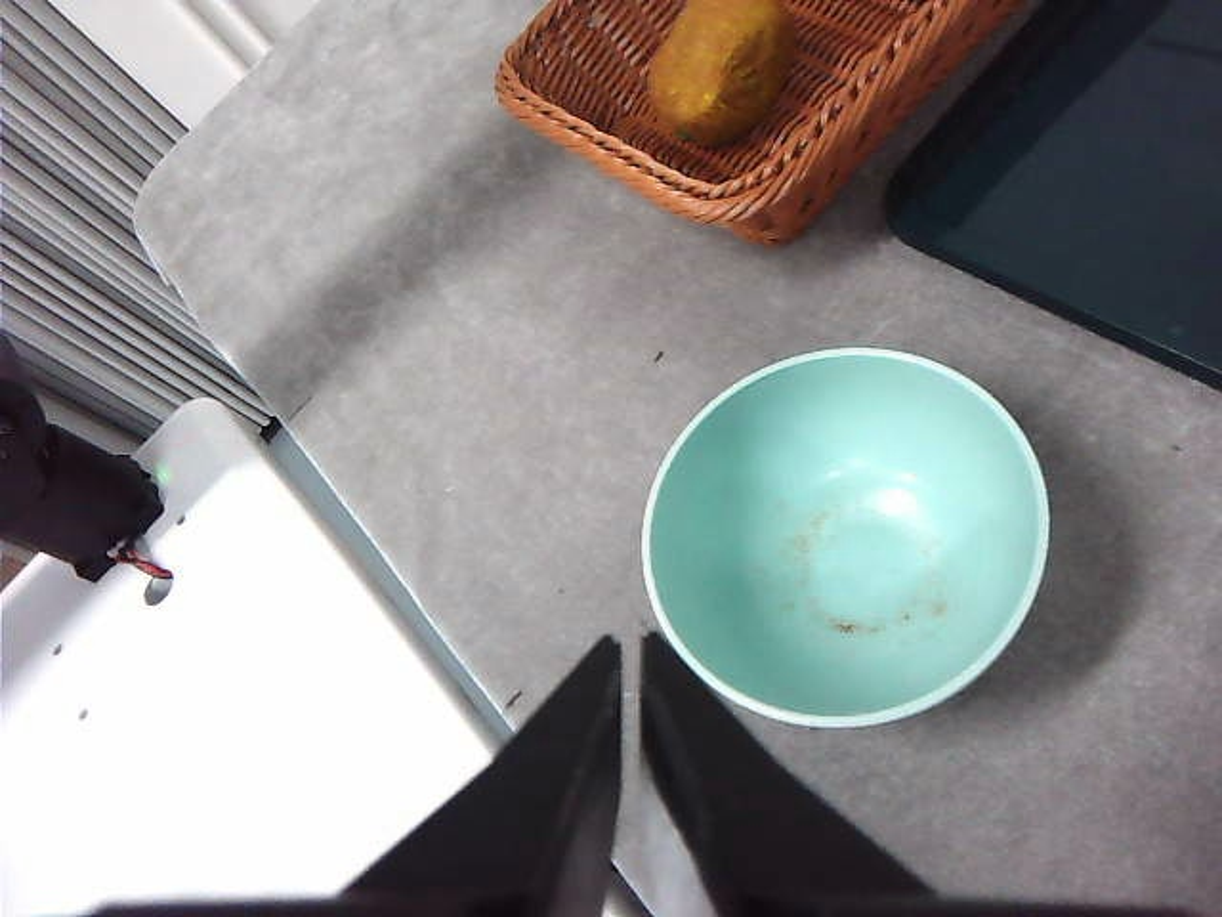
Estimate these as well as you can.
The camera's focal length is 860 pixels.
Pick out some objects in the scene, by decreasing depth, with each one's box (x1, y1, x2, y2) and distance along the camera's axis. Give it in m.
brown wicker basket: [496, 0, 1023, 243], 0.433 m
yellow-brown potato: [649, 0, 794, 145], 0.367 m
mint green bowl: [643, 350, 1048, 726], 0.310 m

